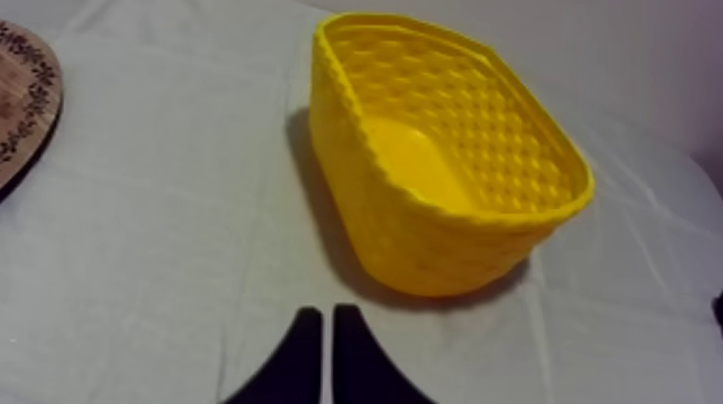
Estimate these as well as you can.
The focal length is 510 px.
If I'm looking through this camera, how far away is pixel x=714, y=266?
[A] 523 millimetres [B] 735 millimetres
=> A
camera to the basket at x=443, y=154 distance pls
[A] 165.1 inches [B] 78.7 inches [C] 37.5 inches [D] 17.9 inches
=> D
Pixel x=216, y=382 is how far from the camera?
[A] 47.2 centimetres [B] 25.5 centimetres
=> B
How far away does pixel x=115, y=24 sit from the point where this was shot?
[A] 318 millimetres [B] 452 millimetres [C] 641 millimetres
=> B
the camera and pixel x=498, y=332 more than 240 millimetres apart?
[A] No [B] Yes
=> B
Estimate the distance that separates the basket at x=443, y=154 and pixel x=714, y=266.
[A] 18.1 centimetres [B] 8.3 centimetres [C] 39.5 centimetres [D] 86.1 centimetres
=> C
